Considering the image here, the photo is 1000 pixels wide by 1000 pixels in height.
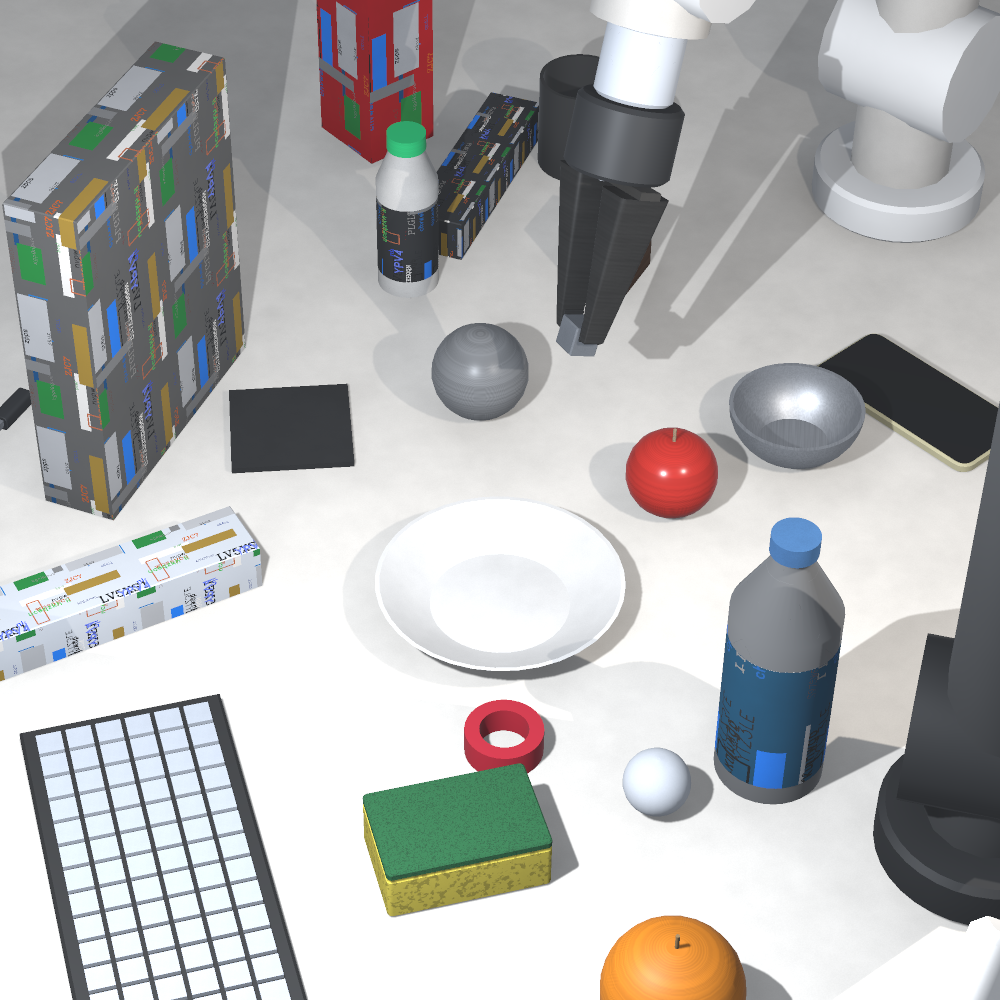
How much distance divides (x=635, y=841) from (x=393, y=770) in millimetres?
162

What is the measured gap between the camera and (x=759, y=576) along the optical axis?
1.500 m

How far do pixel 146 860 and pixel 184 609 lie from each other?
0.749 feet

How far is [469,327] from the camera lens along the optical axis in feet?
6.009

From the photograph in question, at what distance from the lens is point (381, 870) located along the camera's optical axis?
4.955 ft

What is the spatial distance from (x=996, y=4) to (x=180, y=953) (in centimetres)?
126.7

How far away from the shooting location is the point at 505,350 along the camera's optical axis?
5.969ft

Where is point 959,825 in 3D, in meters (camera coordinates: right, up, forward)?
(0.274, -0.194, 1.505)

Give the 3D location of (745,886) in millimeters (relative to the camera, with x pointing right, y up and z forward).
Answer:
(150, -236, 1540)

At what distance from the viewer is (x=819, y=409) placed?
185.7 cm

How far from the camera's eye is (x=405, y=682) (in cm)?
166.3

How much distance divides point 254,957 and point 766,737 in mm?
338

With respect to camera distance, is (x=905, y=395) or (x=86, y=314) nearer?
(x=86, y=314)

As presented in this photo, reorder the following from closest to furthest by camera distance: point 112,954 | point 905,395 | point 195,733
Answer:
point 112,954
point 195,733
point 905,395

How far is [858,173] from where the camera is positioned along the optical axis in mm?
2041

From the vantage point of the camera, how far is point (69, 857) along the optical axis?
1.528 metres
